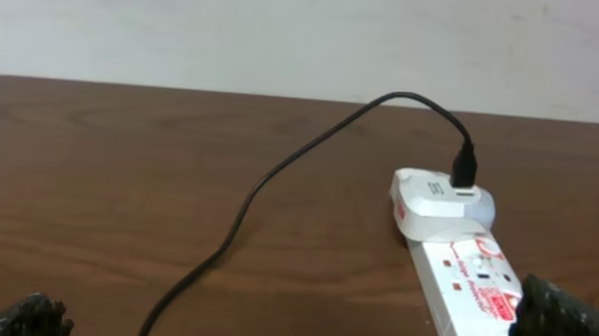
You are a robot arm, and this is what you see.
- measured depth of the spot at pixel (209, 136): 51.0 centimeters
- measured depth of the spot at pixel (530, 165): 52.1 centimeters
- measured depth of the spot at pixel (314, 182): 44.8 centimeters
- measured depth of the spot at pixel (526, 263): 37.9 centimeters
